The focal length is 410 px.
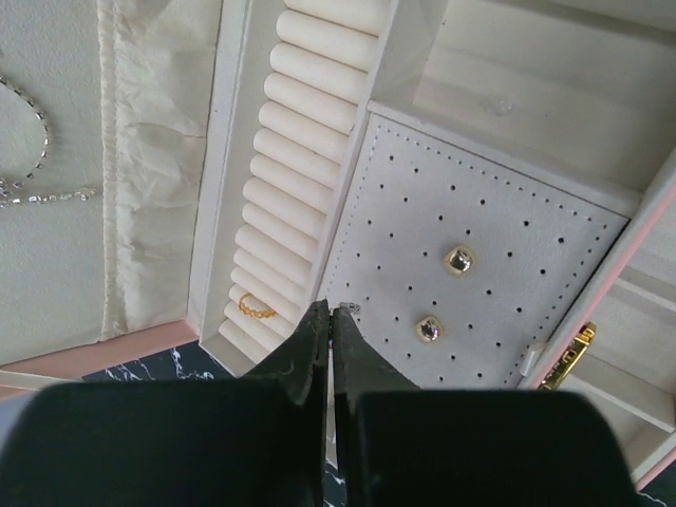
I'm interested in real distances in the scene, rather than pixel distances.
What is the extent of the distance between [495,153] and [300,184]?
3.81 inches

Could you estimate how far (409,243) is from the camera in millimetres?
166

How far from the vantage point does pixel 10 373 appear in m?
0.206

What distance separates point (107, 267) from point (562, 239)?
0.211 meters

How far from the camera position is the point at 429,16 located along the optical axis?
0.523ft

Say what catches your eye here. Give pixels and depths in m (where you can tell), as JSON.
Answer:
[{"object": "cream ring rolls", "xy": [306, 127]}, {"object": "thin gold ring", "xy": [257, 308]}, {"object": "sparkly looped chain", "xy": [44, 154]}, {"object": "open pink quilted rectangular case", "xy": [127, 349], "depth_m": 0.242}]

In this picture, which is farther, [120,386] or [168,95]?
[168,95]

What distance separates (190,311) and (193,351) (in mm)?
186

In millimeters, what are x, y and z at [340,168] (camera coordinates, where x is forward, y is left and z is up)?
(186, 0, 40)

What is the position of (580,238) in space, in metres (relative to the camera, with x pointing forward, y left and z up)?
(0.127, -0.075, 0.006)

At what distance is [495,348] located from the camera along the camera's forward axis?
153 millimetres

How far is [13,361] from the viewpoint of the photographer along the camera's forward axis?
21.1 cm

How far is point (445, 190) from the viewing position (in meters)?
0.151

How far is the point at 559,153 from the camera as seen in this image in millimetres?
155

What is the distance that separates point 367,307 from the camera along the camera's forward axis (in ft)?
0.611

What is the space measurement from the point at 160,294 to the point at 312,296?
0.102 m

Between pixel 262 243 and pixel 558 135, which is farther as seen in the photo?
pixel 262 243

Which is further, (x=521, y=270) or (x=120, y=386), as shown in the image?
(x=521, y=270)
